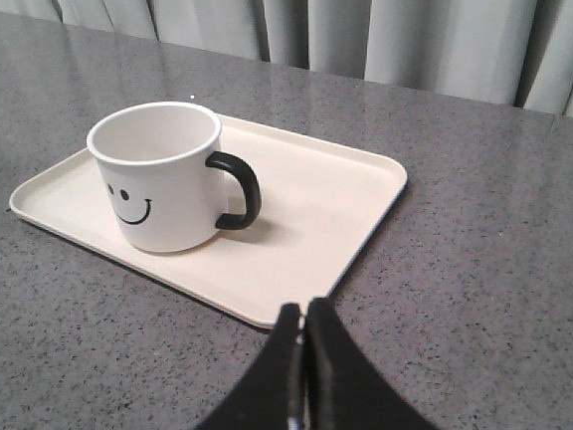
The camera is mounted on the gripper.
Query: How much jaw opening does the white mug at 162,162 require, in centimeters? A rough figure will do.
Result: I'd say 9 cm.
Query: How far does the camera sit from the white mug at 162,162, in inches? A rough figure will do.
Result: 13 in.
